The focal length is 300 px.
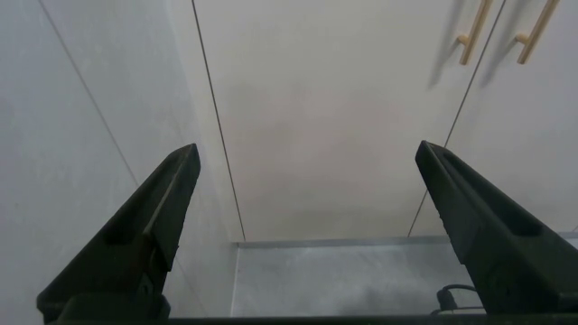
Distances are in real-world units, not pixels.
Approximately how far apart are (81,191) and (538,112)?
0.596m

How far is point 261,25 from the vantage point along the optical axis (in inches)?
14.41

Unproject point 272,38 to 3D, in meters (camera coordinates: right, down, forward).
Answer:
(-0.020, -0.165, 0.377)

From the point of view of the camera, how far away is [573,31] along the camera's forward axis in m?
0.371

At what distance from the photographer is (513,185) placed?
56.2 cm

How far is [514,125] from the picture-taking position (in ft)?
1.524

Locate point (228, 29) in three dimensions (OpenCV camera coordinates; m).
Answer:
(-0.076, -0.174, 0.370)

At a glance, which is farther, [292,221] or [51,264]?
[292,221]

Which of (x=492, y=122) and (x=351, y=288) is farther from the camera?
(x=351, y=288)

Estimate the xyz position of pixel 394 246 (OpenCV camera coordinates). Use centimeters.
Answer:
(28.3, 21.4, 78.0)

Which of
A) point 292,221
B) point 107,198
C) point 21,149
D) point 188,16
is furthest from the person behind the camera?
point 292,221

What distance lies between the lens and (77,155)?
0.192m

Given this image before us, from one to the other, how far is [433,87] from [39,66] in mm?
437

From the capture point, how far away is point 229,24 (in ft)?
1.201

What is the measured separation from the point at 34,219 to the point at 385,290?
0.716m

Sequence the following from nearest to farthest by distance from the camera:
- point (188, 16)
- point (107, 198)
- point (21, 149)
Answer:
1. point (21, 149)
2. point (107, 198)
3. point (188, 16)

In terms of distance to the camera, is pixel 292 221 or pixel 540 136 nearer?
pixel 540 136

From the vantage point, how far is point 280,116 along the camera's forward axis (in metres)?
0.461

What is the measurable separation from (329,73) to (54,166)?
0.333 meters

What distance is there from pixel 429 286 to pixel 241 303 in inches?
17.95

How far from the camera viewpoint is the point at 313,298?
696 millimetres

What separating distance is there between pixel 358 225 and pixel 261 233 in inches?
8.75

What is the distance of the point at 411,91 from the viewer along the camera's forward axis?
42.6cm
